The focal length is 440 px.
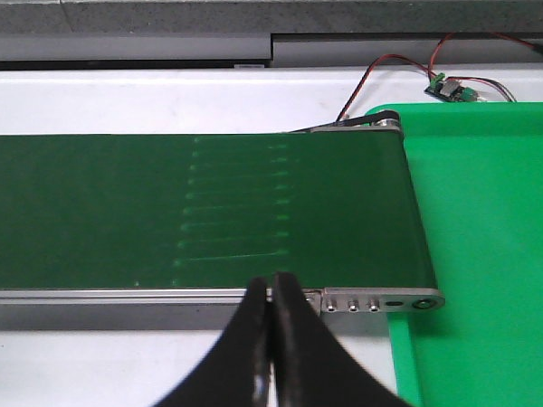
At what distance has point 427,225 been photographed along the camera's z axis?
15.78 inches

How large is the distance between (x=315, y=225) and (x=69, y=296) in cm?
17.7

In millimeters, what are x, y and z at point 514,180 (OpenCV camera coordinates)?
(231, -22, 429)

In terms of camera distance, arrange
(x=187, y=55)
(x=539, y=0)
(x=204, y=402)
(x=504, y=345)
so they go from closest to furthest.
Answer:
(x=204, y=402)
(x=504, y=345)
(x=539, y=0)
(x=187, y=55)

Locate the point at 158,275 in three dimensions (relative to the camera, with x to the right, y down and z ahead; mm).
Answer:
(-77, 49, 308)

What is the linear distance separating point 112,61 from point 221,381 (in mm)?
566

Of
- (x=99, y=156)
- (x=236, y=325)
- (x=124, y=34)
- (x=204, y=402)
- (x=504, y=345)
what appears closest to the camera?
(x=204, y=402)

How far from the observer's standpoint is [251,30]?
50.0cm

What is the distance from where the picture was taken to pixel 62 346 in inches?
13.69

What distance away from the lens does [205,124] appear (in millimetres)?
495

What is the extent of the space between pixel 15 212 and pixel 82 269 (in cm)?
8.1

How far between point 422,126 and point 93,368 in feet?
1.221

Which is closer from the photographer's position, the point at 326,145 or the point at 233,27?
the point at 326,145

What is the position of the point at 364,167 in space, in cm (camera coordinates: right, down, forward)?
(7.5, -2.9, 36.1)

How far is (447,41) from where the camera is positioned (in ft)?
1.720

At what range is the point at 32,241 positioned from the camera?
32.5 cm

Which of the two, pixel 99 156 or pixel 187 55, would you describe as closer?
pixel 99 156

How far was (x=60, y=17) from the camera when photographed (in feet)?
1.609

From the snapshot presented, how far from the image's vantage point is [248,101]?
1.689 ft

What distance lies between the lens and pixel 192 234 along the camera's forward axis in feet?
1.072

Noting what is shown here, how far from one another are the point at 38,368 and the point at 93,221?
11.7 cm

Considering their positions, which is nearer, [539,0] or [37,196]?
[37,196]

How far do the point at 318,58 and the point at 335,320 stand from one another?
334mm
